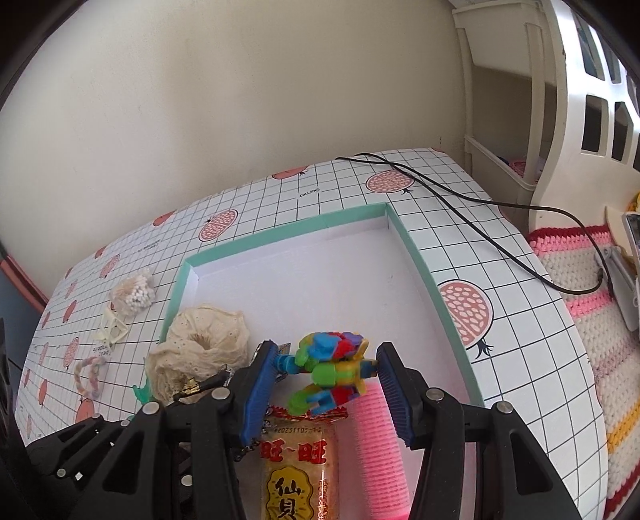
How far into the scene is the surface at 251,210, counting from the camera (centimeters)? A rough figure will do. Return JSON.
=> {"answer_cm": 34}
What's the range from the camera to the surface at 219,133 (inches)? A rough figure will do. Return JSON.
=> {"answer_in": 15}
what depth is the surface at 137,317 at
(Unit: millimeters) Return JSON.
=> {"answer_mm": 256}
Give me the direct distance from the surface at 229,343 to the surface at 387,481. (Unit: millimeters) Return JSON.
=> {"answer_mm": 143}
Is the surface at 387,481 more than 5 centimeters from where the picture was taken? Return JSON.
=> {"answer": true}
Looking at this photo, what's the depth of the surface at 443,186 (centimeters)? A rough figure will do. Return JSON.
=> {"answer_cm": 28}
